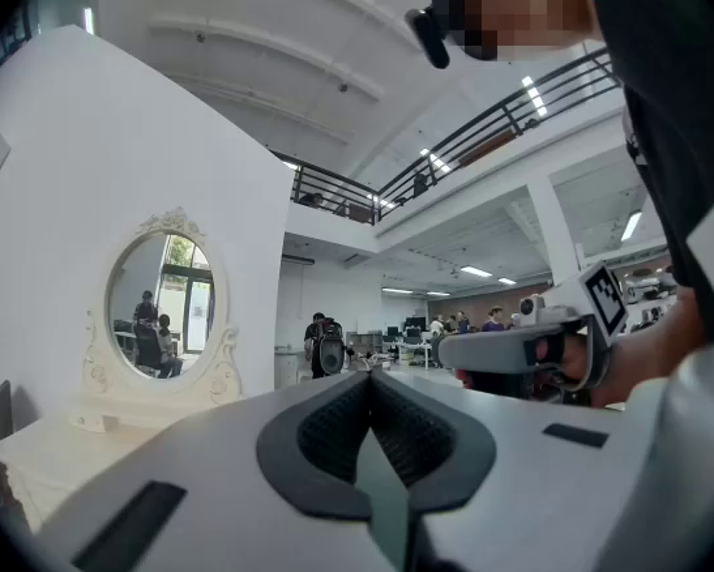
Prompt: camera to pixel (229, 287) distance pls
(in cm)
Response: 74.1

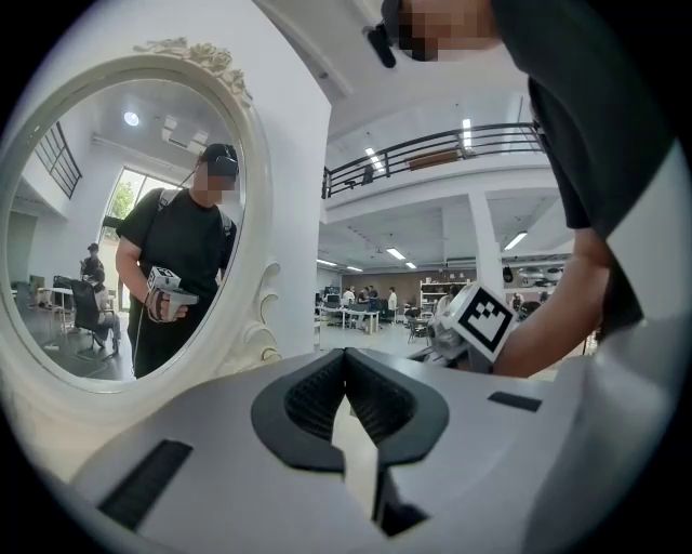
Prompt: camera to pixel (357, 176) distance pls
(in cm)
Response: 287.6

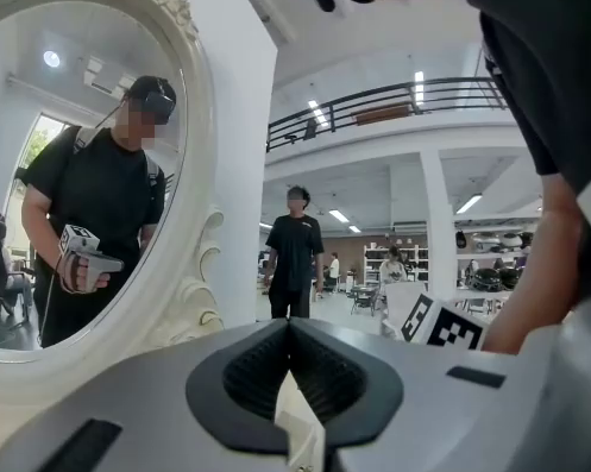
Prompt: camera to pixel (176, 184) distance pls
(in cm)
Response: 23.7

